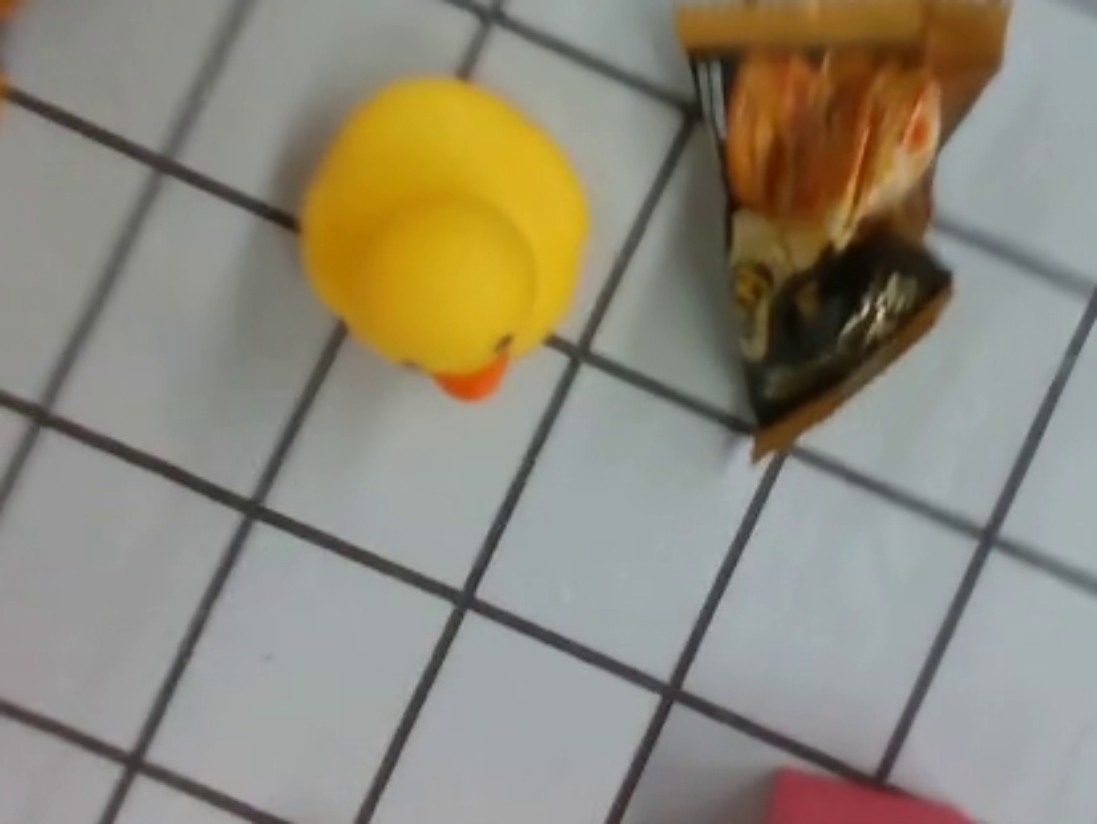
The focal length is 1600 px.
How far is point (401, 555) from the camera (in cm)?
29.5
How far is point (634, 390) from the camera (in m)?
0.30
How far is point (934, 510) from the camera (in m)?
0.30
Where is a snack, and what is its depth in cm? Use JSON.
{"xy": [833, 94], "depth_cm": 26.9}
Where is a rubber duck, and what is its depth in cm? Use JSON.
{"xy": [443, 218], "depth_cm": 25.8}
